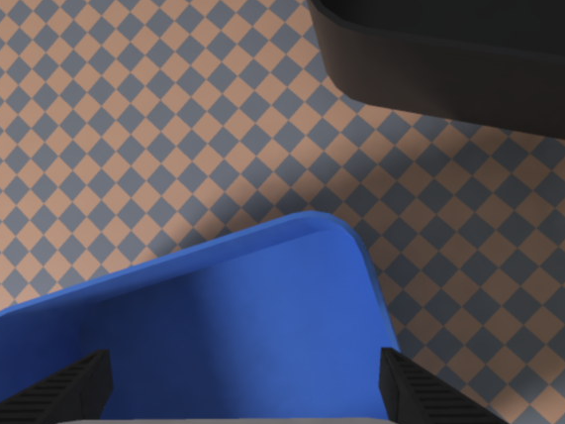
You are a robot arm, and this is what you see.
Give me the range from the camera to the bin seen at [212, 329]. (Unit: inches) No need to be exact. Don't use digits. ten inches
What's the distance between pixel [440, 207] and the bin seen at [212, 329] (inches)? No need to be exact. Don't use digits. five inches
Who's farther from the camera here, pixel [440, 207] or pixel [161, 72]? pixel [161, 72]
